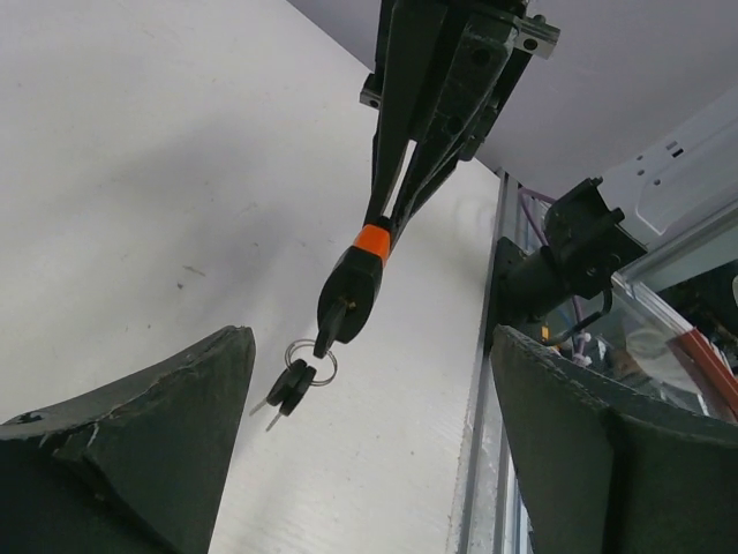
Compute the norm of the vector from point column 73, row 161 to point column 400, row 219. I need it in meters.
0.223m
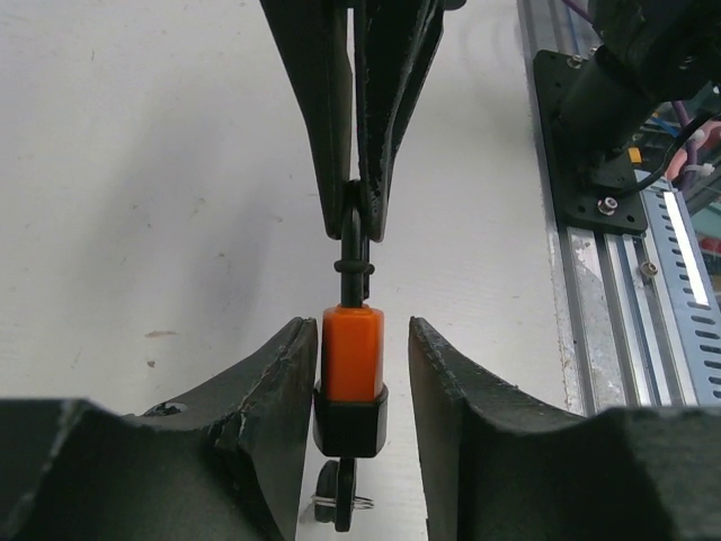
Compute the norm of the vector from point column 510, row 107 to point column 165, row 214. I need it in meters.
0.288m
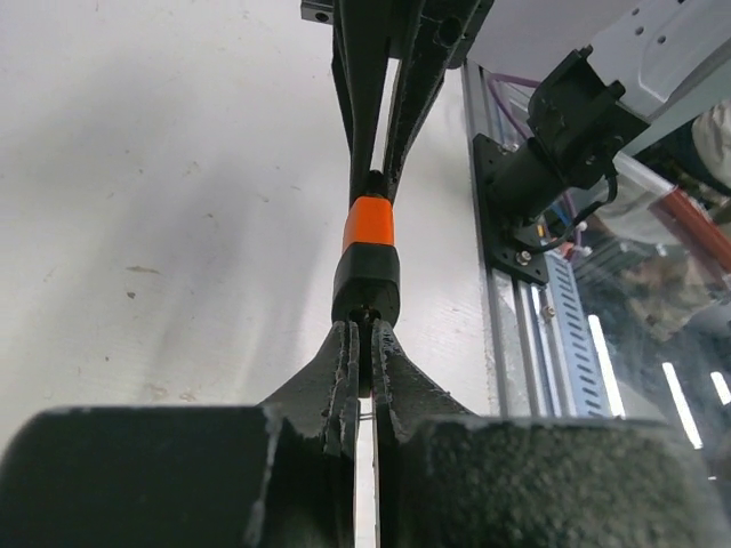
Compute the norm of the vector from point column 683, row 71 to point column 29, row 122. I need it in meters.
0.434m
